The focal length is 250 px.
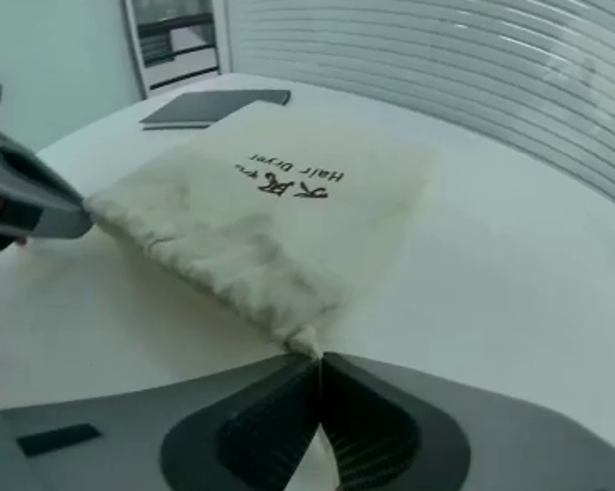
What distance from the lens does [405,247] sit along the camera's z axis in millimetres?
177

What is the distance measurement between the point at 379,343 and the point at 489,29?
1.444 ft

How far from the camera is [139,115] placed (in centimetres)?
39.5

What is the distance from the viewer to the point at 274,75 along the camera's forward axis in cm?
53.7

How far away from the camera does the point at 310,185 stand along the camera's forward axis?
20.2cm

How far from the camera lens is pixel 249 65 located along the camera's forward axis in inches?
22.15

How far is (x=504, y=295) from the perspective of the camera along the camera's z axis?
14.8cm

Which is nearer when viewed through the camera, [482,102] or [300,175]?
[300,175]

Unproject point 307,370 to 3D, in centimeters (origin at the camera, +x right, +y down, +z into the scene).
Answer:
(0.0, 5.2, 9.8)

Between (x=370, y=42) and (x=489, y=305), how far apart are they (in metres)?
0.460

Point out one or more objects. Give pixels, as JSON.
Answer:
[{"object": "drawstring", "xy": [304, 345]}]

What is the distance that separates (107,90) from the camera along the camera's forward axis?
100.9 cm

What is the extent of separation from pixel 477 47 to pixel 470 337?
40.7cm

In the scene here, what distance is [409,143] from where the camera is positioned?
286 millimetres

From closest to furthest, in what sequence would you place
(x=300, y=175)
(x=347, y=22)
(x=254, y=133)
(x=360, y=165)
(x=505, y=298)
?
1. (x=505, y=298)
2. (x=300, y=175)
3. (x=360, y=165)
4. (x=254, y=133)
5. (x=347, y=22)

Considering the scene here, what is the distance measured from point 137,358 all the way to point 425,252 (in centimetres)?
20.5

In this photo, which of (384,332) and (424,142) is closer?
(384,332)

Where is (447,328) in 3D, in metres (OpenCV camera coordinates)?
(0.085, 0.052, 0.138)
